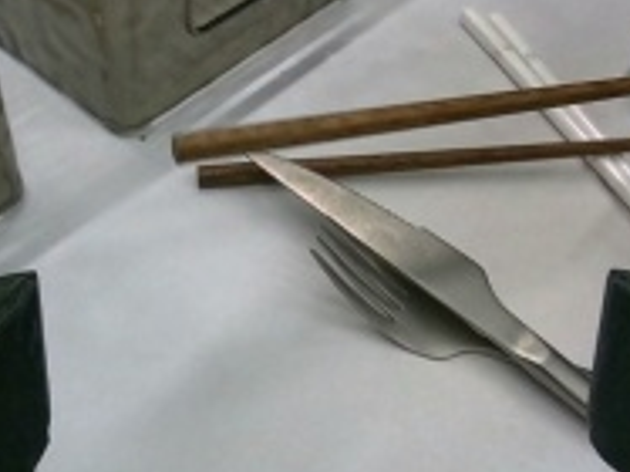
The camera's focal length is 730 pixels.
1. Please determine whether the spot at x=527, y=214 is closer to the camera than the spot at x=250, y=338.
no
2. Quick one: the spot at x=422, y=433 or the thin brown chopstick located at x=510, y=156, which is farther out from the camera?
the thin brown chopstick located at x=510, y=156
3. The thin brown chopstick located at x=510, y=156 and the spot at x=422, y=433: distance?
12.5 centimetres
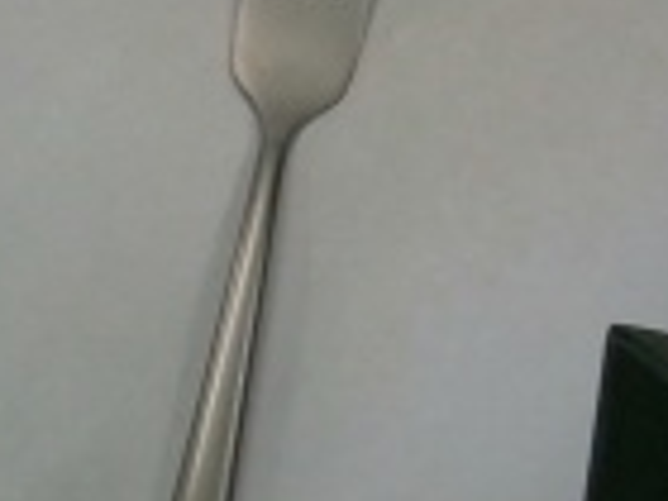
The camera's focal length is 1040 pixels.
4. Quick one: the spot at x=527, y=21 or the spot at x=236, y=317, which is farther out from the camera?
the spot at x=527, y=21
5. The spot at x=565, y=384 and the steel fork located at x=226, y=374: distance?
6.0 centimetres
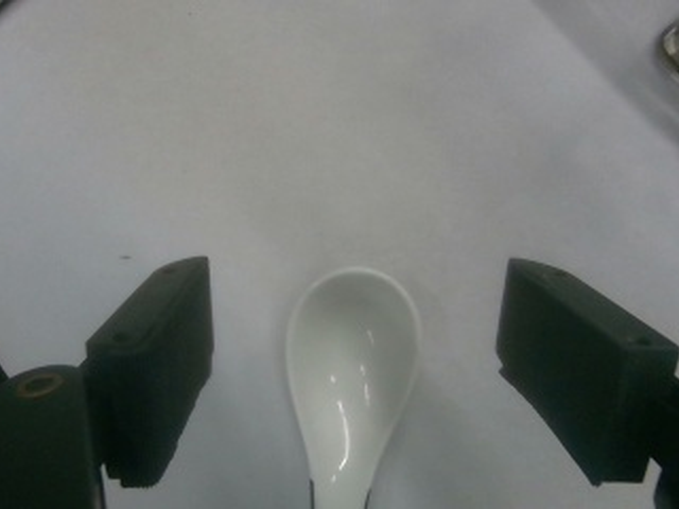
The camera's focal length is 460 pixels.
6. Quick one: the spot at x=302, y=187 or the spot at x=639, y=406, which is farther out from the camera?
the spot at x=302, y=187
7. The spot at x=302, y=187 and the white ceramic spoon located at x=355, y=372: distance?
6.8 centimetres
